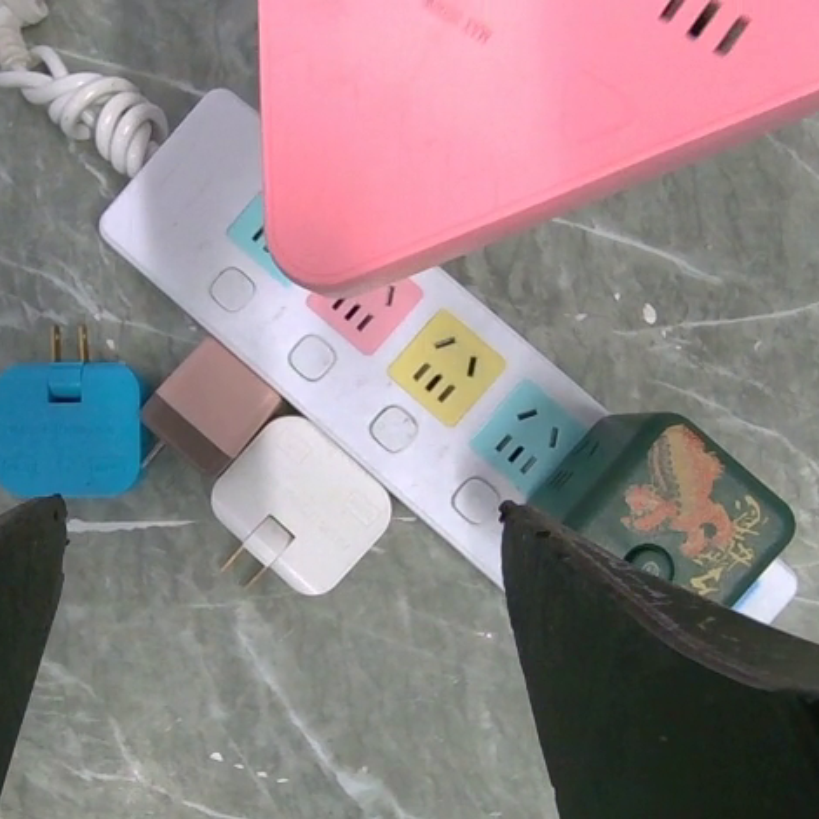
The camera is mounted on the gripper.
Would the left arm have the shorter reach to the dark green adapter, if arms stood at the photo's left and right edges?
[a] no [b] yes
=> [a] no
If the white charger and the blue plug were swept rightward together in the camera's view, which of the white charger or the blue plug would be at the back, liable to be bumped from behind?
[a] the white charger [b] the blue plug
=> [b] the blue plug
Would it be incorrect to say the pink power strip sits farther from the lens than the white charger?
[a] yes [b] no
=> [a] yes
To have a horizontal scan of the image reach the blue plug before the pink power strip, should it begin at the right or left edge?
[a] left [b] right
=> [a] left
If you traced a finger across the picture starting from its left side, would it hit the dark green adapter after the white charger?
[a] yes [b] no
=> [a] yes
